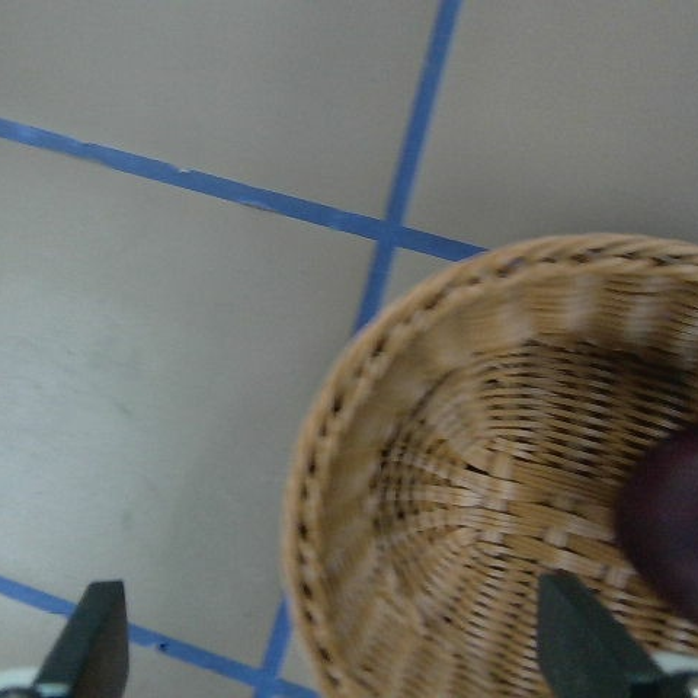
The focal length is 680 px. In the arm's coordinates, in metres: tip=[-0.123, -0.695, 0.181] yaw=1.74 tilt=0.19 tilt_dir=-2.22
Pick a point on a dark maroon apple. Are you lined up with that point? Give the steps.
Dark maroon apple: at (679, 500)
Going straight down, the gripper lands at: (347, 486)
Gap right in the image ≈ 0.134 m
Gap up in the image ≈ -0.004 m
Image right, in the arm's axes = (cos(yaw), sin(yaw)) = (cos(1.74), sin(1.74)) = (-0.168, 0.986)
Image up, in the arm's axes = (-sin(yaw), cos(yaw)) = (-0.986, -0.168)
Move = gap right × image right + gap up × image up = 0.134 × (-0.168, 0.986) + (-0.004) × (-0.986, -0.168) = (-0.019, 0.133) m
Target = tip + move = (-0.123, -0.695) + (-0.019, 0.133) = (-0.142, -0.562) m
Distance to move = √((-0.019)² + 0.133²) = 0.134 m
Lined up (within 0.02 m)? 0.134 ≥ 0.02, so no
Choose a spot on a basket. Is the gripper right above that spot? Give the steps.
Basket: at (480, 425)
Going straight down, the gripper lands at: (347, 486)
Gap right in the image ≈ 0.062 m
Gap up in the image ≈ 0.025 m
Image right, in the arm's axes = (cos(yaw), sin(yaw)) = (cos(1.74), sin(1.74)) = (-0.168, 0.986)
Image up, in the arm's axes = (-sin(yaw), cos(yaw)) = (-0.986, -0.168)
Move = gap right × image right + gap up × image up = 0.062 × (-0.168, 0.986) + 0.025 × (-0.986, -0.168) = (-0.035, 0.057) m
Target = tip + move = (-0.123, -0.695) + (-0.035, 0.057) = (-0.158, -0.638) m
Distance to move = √((-0.035)² + 0.057²) = 0.067 m
Lined up (within 0.02 m)? 0.067 ≥ 0.02, so no
